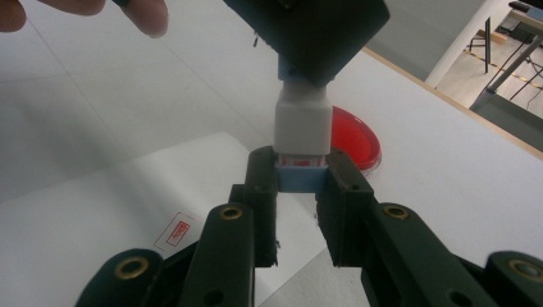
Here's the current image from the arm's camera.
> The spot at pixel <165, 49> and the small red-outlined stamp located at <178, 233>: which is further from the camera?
The spot at pixel <165, 49>.
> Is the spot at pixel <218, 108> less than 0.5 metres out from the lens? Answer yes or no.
Yes.
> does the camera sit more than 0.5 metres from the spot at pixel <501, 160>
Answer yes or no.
No.
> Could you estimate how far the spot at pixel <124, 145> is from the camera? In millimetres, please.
167 millimetres or so.
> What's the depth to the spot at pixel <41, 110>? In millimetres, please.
Maybe 167 millimetres.
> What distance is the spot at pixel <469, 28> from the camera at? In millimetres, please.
I'd say 1385 millimetres.
